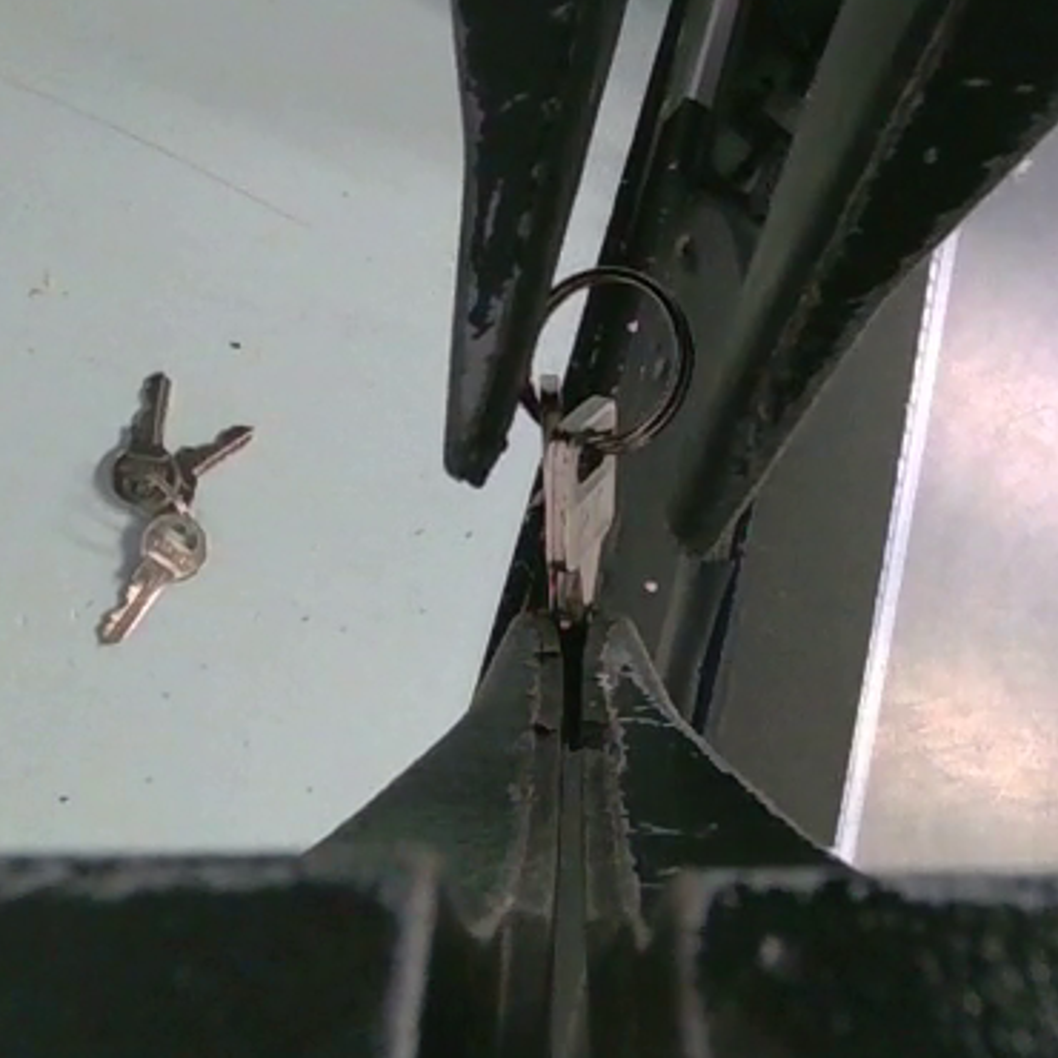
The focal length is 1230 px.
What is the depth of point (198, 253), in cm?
36.7
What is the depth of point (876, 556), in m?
0.45
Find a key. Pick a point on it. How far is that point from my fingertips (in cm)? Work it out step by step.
Where the fingertips would meet: at (579, 640), depth: about 14.9 cm
Key: at (175, 536), depth: about 34.3 cm
Forward = object depth - fingertip depth = 34.3 - 14.9 = 19.4 cm
Right of the fingertips: about -11.5 cm
Down from the fingertips: about -0.4 cm
Straight-line distance = sqrt(forward^2 + right^2 + down^2) = sqrt(19.4^2 + (-11.5)^2 + (-0.4)^2) = 22.6 cm
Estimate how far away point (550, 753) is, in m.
0.10
